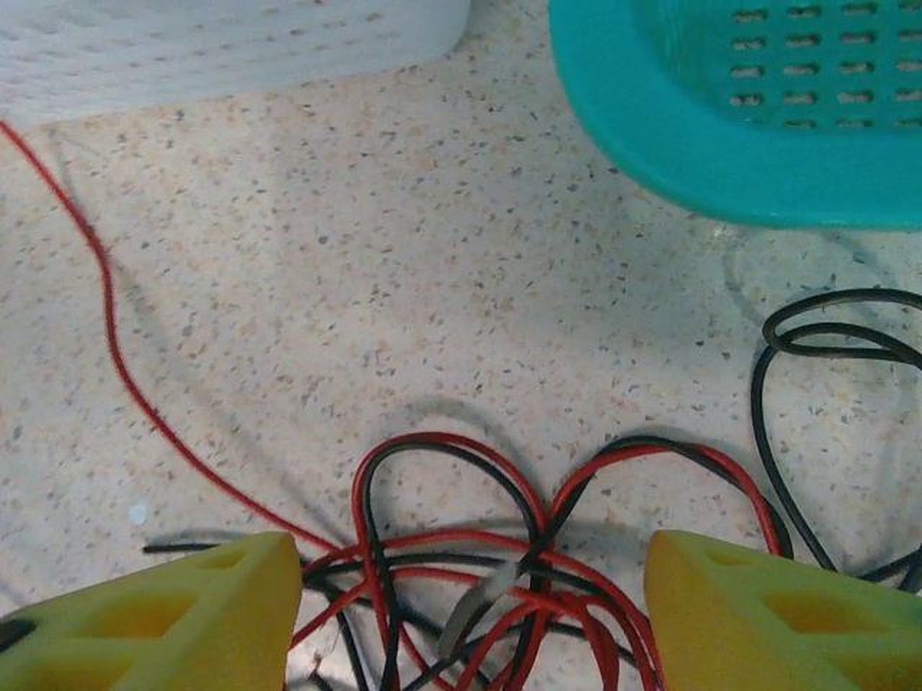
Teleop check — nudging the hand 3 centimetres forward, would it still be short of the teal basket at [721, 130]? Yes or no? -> No.
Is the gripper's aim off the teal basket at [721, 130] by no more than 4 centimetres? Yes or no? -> No.
